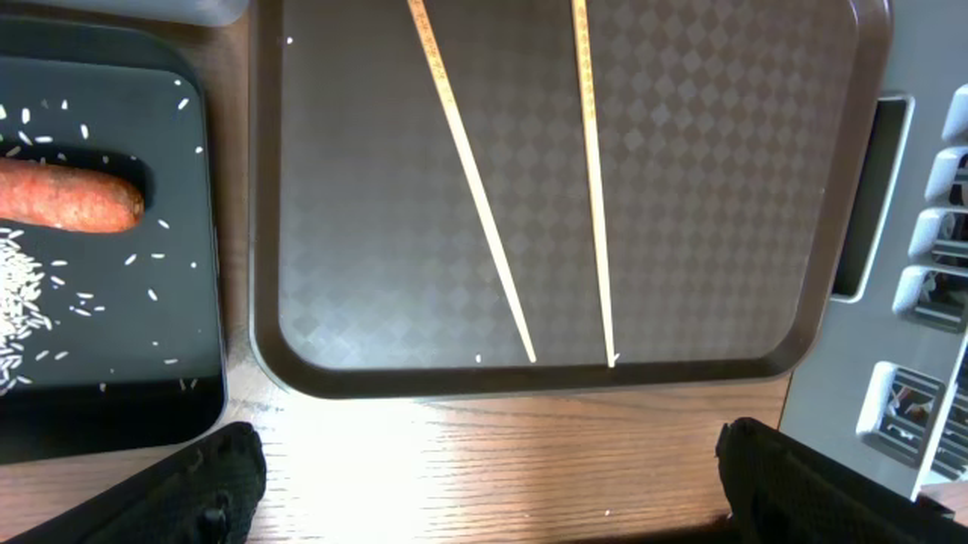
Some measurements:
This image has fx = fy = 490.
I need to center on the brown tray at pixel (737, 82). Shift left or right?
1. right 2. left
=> 1. right
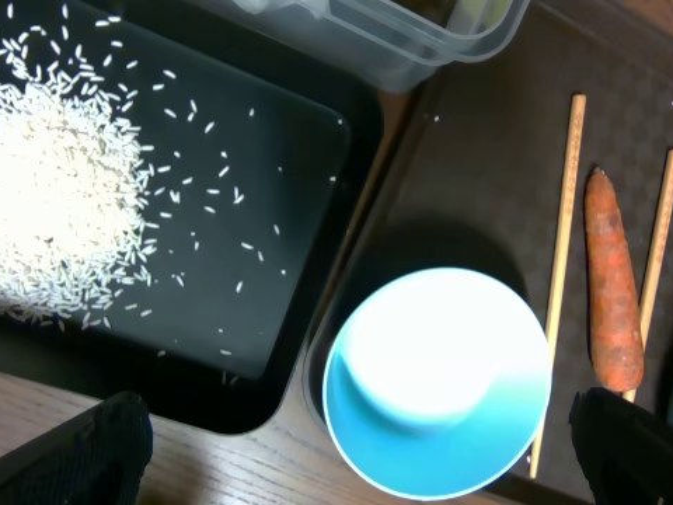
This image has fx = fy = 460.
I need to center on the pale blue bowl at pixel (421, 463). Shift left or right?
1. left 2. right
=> 2. right
